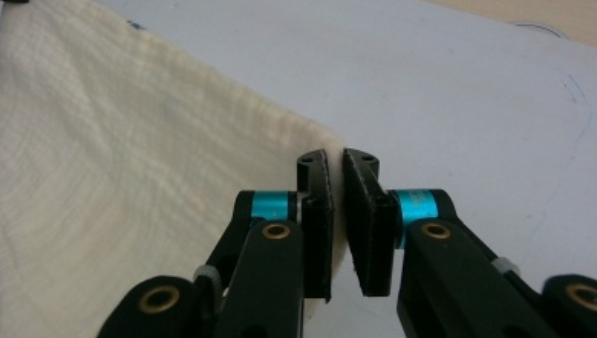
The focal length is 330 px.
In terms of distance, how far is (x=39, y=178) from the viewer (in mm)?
219

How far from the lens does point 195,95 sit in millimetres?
186

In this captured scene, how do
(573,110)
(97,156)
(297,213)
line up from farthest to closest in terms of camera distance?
(97,156) > (573,110) > (297,213)

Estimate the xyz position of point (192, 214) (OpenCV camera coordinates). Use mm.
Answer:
(-57, 24, 178)

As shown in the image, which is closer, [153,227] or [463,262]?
[463,262]

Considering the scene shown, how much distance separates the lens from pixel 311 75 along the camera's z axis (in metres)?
0.224

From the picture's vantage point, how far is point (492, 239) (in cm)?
15.1

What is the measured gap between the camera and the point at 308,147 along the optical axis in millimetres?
142

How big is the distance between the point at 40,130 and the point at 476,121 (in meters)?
0.287

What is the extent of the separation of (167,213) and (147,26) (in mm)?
193

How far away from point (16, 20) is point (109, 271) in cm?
20.0

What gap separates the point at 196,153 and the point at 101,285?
84mm

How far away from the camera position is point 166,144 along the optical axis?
0.635ft

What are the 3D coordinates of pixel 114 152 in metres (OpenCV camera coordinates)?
(-0.116, -0.011, 0.208)

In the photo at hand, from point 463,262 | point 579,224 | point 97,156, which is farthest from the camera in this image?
point 97,156

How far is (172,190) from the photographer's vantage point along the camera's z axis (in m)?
0.187

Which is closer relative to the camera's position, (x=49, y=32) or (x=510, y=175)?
(x=510, y=175)

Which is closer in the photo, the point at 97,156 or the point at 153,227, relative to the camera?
the point at 153,227

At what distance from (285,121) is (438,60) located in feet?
0.400

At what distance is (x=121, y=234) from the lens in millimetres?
186

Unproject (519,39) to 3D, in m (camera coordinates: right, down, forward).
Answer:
(0.141, -0.083, 0.209)

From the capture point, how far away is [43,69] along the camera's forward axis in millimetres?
233

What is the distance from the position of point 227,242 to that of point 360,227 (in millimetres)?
34
